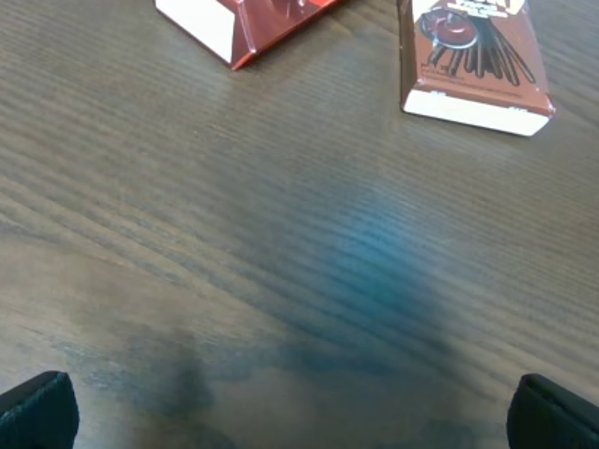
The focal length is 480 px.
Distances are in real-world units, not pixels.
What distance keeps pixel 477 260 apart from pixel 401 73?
0.114m

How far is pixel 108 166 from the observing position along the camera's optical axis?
0.673ft

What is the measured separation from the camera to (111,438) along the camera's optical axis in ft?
0.514

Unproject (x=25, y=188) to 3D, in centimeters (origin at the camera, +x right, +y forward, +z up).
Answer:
(-11.3, 19.2, 1.5)

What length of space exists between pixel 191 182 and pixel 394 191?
96 mm

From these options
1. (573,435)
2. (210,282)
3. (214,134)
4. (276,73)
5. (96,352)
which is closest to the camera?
(573,435)

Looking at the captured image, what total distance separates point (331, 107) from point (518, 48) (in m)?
0.108

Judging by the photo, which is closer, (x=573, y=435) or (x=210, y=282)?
(x=573, y=435)

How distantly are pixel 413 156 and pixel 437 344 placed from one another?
97 mm

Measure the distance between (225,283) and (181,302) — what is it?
19mm

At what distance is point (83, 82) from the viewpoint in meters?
0.223

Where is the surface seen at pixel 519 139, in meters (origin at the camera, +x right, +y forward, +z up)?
(0.123, 0.268, 0.048)

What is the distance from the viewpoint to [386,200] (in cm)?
22.8

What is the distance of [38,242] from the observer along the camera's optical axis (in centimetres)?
18.3

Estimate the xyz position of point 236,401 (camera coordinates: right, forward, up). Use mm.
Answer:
(-23, 171, -65)

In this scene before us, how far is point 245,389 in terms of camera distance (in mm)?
174

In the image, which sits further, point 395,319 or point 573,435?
point 395,319

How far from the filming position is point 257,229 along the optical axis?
0.206 meters

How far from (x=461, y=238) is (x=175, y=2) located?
0.600ft

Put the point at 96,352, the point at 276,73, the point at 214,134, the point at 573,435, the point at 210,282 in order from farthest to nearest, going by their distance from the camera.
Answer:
the point at 276,73 → the point at 214,134 → the point at 210,282 → the point at 96,352 → the point at 573,435

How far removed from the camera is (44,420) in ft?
0.276

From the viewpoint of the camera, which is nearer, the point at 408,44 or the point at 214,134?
the point at 214,134

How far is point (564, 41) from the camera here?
32.4cm
